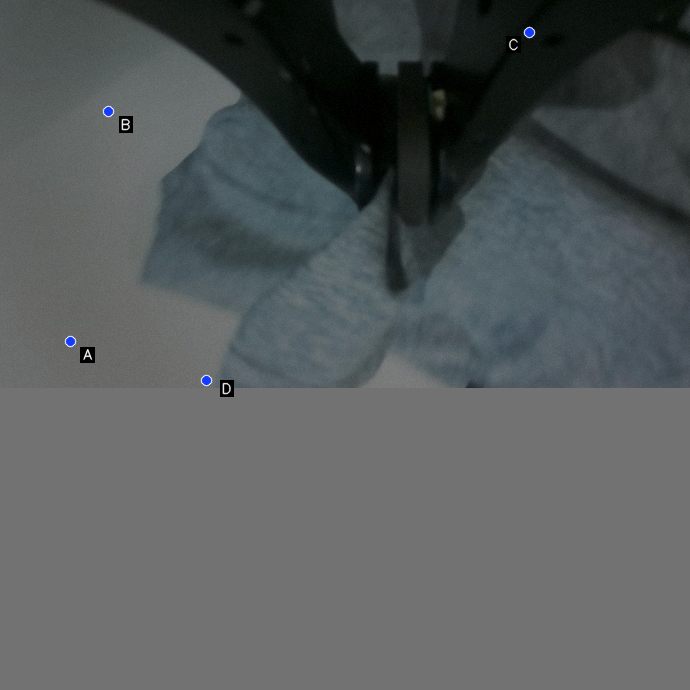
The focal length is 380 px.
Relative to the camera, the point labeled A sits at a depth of 281 mm.
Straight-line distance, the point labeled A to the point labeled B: 162 mm.
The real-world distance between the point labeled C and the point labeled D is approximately 251 mm.
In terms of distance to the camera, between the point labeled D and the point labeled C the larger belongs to the point labeled D.
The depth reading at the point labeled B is 263 mm.
